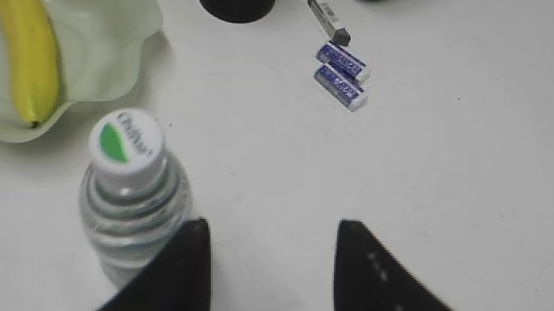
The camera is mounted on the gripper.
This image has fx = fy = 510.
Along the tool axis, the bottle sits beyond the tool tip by 0.106 meters.
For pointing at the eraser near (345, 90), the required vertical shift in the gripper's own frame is down.
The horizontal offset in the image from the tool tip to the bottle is 0.061 meters left.
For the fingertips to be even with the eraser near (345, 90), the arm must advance 0.322 meters.
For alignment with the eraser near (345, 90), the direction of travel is right.
